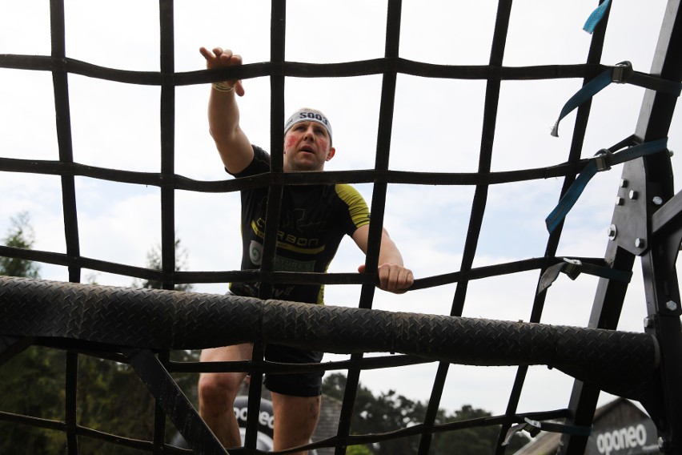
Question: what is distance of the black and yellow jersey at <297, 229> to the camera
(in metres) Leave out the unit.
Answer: 3.493

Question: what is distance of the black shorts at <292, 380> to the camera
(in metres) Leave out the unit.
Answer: 3.734

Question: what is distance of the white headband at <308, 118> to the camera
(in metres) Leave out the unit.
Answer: 3.919

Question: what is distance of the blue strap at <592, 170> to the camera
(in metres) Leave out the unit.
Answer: 2.888

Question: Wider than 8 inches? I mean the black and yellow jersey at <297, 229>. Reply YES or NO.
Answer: YES.

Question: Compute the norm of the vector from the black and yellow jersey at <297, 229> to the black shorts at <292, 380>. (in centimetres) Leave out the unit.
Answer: 61.3

